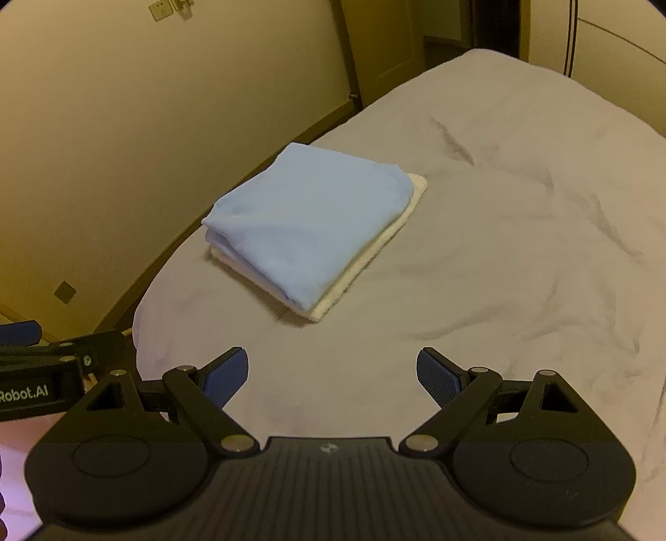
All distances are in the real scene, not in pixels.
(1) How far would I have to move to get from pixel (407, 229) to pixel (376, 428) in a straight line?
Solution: 29.9 cm
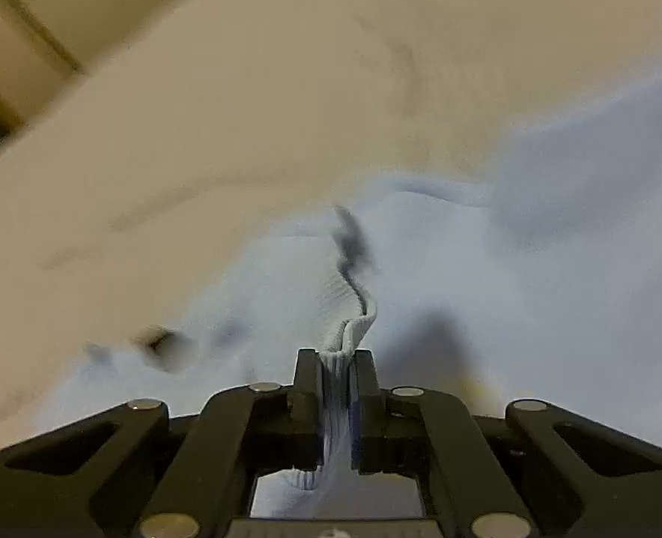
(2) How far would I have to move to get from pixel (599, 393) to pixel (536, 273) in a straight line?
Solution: 6.1 cm
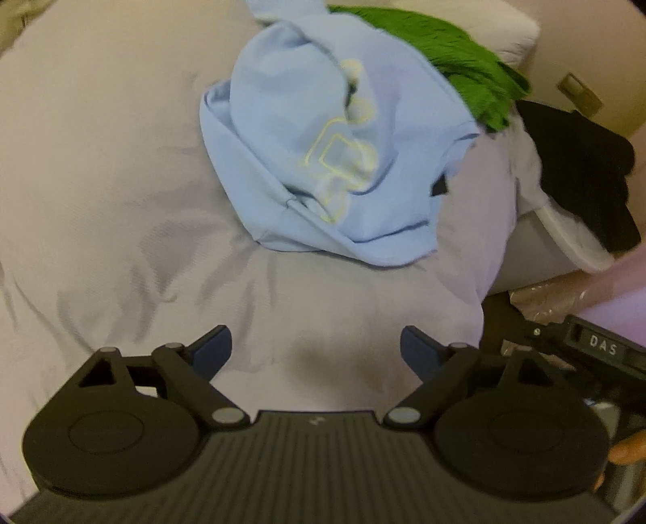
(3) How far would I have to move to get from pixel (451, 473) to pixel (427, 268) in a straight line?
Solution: 33.8 cm
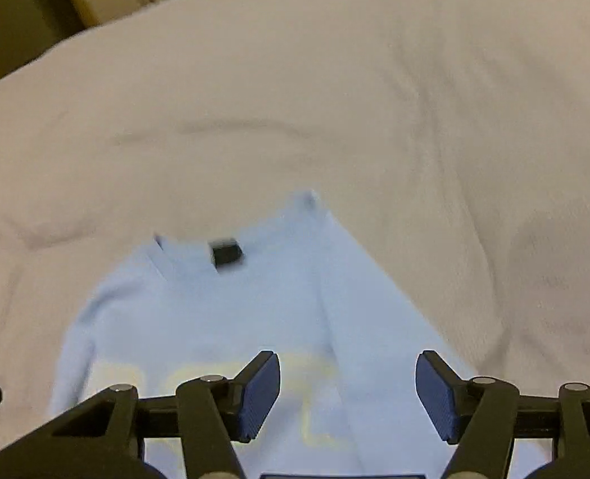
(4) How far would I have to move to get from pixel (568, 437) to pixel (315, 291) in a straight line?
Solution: 25.6 cm
